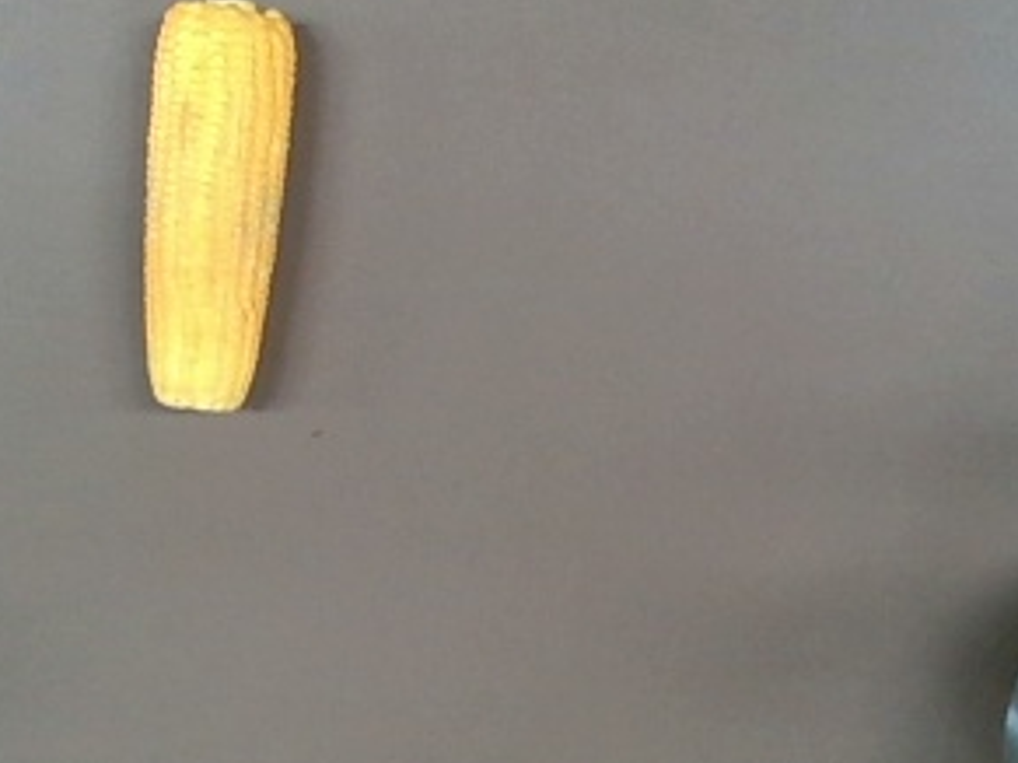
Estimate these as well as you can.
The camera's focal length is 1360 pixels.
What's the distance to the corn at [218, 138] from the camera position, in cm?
50 cm
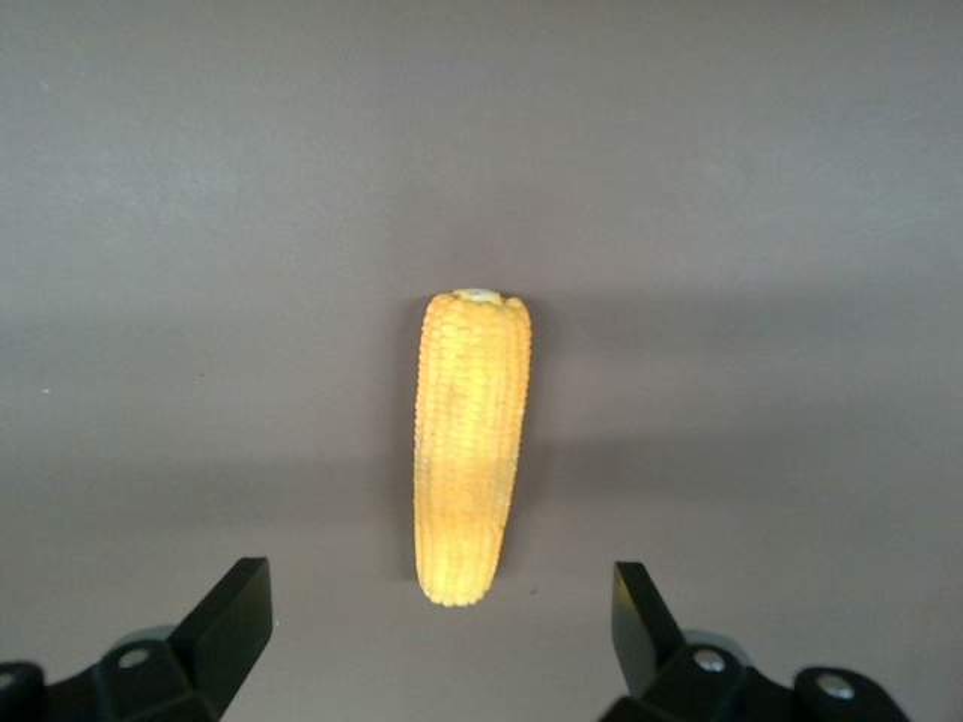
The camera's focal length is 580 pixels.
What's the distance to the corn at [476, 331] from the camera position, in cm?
26 cm
